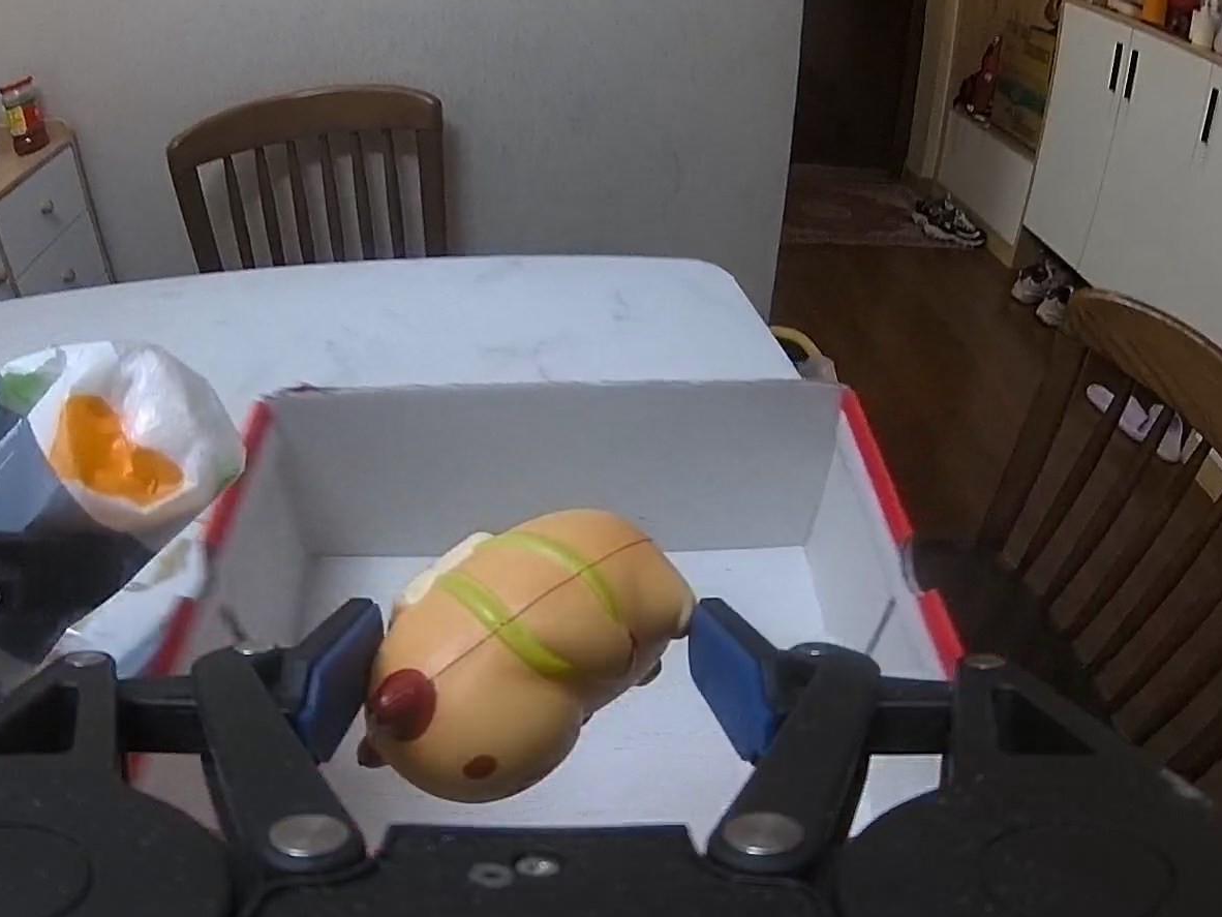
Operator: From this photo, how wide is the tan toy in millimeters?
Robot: ~40 millimetres
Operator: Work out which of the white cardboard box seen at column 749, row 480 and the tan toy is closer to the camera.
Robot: the tan toy
